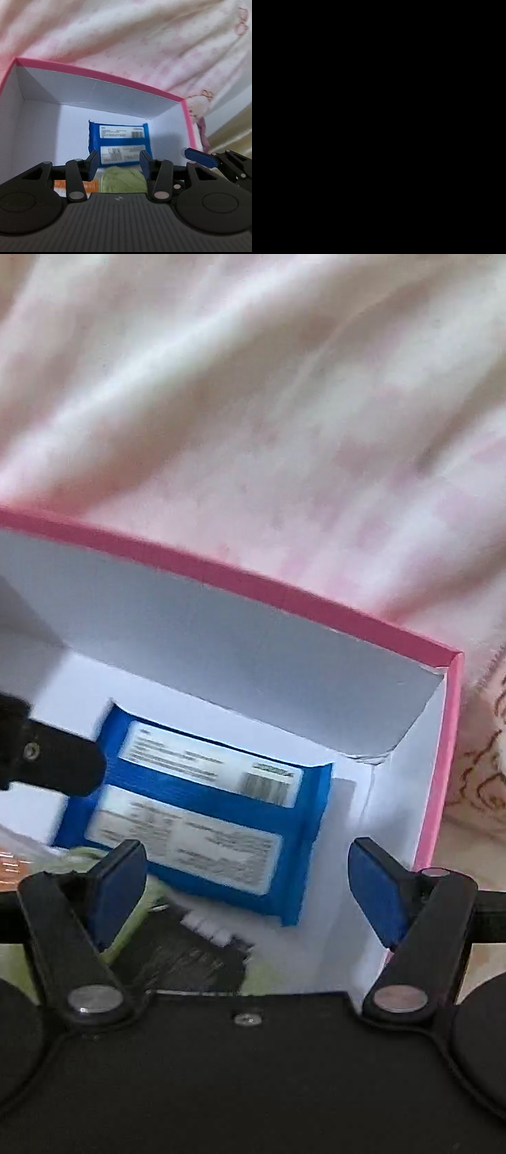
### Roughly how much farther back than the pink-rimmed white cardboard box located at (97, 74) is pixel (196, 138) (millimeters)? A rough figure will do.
Just about 226 mm.

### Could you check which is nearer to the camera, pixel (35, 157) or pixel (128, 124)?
I'd say pixel (35, 157).

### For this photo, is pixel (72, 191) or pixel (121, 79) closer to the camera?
It's pixel (72, 191).

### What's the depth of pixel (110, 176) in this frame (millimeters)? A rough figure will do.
It's roughly 209 mm from the lens.

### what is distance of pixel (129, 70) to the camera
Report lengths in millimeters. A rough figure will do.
It's 225 mm away.

